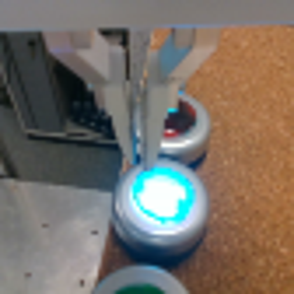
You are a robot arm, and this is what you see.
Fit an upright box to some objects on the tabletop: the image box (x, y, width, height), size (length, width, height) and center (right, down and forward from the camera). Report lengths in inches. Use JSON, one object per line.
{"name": "round silver button light", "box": [112, 158, 98, 101], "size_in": [2.5, 2.5, 1.8], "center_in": [0.4, 1.9, 10.3]}

